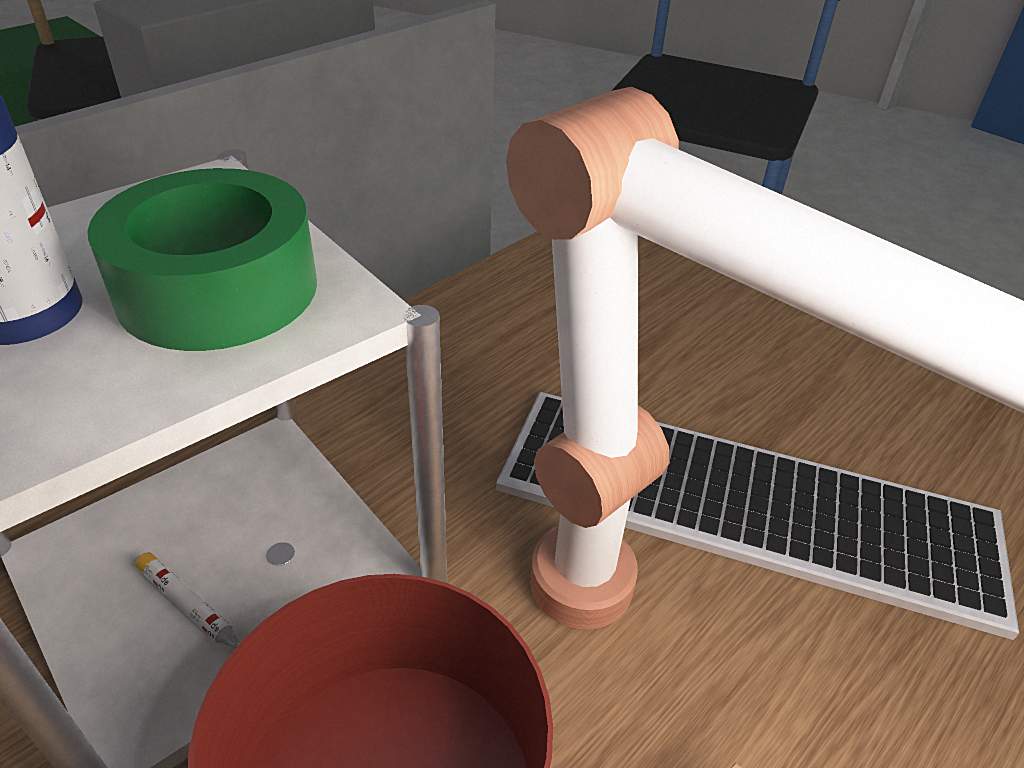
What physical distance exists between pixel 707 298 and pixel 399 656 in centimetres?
58.1

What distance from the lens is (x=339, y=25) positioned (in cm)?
155.5

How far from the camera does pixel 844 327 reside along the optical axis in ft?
1.336

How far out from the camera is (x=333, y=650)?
554mm

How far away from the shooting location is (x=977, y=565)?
26.24 inches

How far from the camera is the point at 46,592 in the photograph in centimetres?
61.3

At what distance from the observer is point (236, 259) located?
1.326 feet

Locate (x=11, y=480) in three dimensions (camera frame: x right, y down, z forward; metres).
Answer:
(-0.222, 0.043, 0.354)

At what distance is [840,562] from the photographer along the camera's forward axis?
66.0 centimetres

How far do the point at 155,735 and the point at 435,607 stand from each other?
20.7 centimetres

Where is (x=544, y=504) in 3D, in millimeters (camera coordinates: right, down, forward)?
(29, 108, 716)

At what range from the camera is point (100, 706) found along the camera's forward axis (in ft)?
1.799

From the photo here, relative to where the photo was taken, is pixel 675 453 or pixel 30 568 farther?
pixel 675 453

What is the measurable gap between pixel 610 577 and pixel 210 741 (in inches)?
11.88

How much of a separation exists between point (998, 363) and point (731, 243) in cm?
13.7

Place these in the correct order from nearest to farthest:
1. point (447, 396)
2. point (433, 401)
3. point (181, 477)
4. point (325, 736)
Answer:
point (433, 401) → point (325, 736) → point (181, 477) → point (447, 396)

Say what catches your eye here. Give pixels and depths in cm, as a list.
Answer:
- keyboard [809,523]: 68.9 cm
- coin [280,554]: 64.4 cm

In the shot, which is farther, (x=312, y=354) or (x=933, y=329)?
(x=312, y=354)
